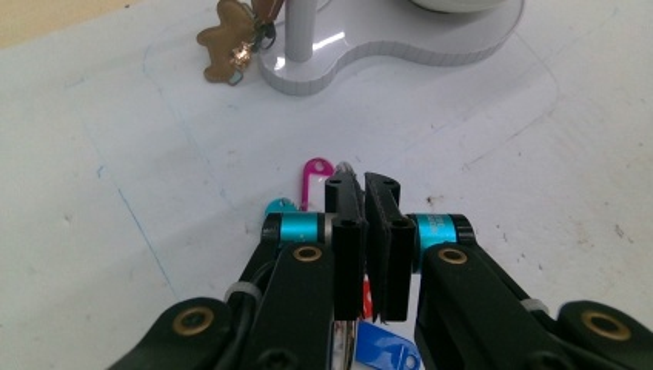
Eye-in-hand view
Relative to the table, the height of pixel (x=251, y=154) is 0.000 metres.
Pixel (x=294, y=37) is 0.033 metres above the table.
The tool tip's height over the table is 0.106 metres.
